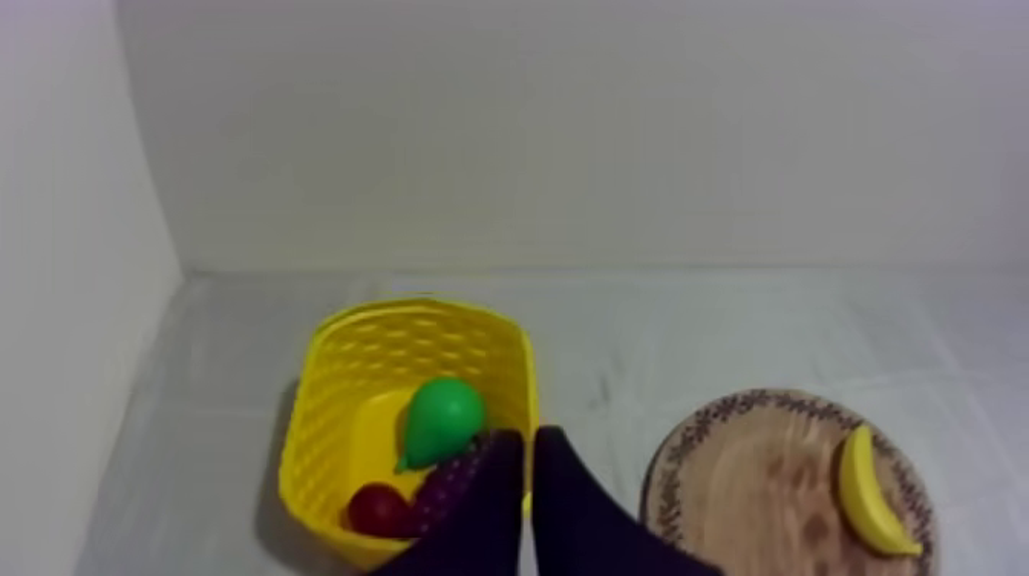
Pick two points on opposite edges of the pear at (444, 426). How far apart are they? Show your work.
Actual size ≈ 7.2 cm
Edges: (404, 421), (483, 431)
Size in the image = √((483 - 404)² + (431 - 421)²) = 80 px
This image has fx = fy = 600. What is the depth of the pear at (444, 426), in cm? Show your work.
Distance from the camera = focal length · actual size / size in the image = 600 · 7.2 / 80 = 54.0 cm
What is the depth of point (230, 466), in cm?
50.8
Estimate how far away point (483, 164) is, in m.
0.645
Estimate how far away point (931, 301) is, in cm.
74.2
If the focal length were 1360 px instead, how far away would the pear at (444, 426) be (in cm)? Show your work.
Distance from the camera = focal length · actual size / size in the image = 1360 · 7.2 / 80 = 122.4 cm
